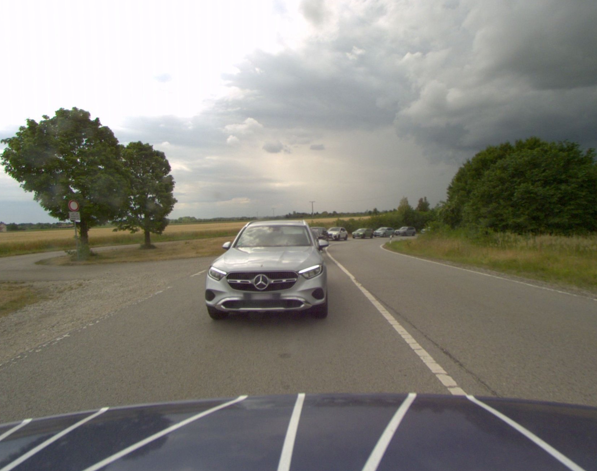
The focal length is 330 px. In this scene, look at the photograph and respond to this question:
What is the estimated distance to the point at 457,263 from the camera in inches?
554

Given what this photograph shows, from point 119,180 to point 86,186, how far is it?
1.71m

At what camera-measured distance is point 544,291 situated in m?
8.09

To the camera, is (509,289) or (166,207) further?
(166,207)

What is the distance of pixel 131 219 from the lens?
73.9 feet

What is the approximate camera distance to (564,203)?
737 inches

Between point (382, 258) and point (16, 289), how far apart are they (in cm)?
1467

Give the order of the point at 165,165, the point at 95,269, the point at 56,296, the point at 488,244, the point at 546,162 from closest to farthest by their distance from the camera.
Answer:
the point at 56,296 → the point at 95,269 → the point at 488,244 → the point at 546,162 → the point at 165,165

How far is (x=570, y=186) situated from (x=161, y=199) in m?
26.6

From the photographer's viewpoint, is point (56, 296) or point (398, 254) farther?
point (398, 254)

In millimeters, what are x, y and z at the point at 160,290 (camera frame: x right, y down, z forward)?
(-3759, 1504, 9020)

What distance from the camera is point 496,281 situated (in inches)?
370

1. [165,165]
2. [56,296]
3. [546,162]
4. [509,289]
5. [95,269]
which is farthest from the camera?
[165,165]

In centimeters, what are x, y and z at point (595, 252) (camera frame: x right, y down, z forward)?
(1258, 71, 1379)

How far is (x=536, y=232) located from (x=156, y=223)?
26.5 m

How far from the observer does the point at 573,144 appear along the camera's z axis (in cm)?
1903

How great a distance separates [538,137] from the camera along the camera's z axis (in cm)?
2837

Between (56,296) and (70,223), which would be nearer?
(56,296)

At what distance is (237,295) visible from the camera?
4600 millimetres

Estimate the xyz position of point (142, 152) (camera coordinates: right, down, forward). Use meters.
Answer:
(-11.63, -6.17, 24.37)

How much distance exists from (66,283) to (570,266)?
1785cm

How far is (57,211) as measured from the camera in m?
18.3

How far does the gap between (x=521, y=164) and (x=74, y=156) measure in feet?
88.4
